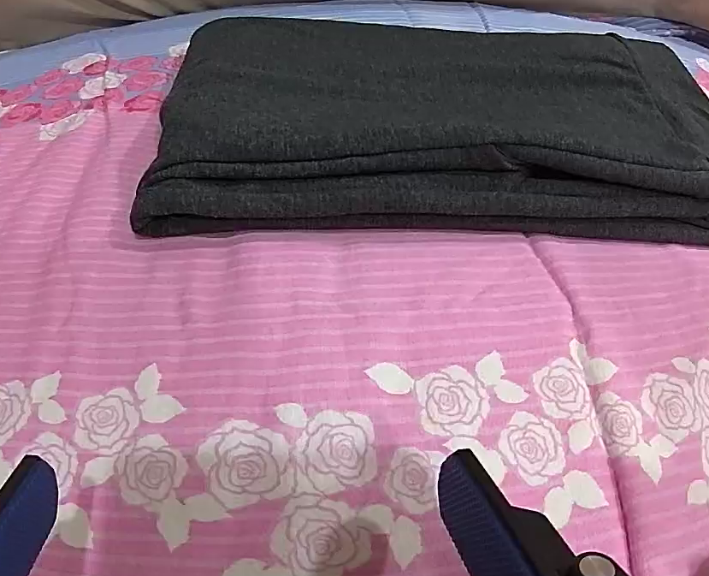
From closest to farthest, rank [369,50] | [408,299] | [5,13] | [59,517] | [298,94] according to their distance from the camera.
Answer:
[59,517]
[408,299]
[298,94]
[369,50]
[5,13]

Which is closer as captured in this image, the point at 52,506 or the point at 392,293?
the point at 52,506

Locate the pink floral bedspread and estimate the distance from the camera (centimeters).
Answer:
[248,328], 17.1 centimeters

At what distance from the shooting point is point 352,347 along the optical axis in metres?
0.17

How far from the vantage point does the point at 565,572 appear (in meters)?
0.07

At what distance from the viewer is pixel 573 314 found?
0.19 metres

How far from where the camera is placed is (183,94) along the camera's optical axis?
22.0 centimetres

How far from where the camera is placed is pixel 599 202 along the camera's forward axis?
0.20 m

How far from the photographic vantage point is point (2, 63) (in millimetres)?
364

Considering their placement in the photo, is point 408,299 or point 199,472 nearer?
point 199,472

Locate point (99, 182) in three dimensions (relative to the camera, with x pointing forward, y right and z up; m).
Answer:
(0.228, -0.119, 0.052)

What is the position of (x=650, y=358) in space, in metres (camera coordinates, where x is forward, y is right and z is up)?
(0.172, 0.110, -0.023)

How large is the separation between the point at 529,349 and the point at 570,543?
0.07 meters

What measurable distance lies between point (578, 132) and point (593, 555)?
0.598ft

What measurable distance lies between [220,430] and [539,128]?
0.17m

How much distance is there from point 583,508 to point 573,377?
0.152 ft

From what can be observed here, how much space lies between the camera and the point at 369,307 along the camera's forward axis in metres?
0.18

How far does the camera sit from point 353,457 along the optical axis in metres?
0.14
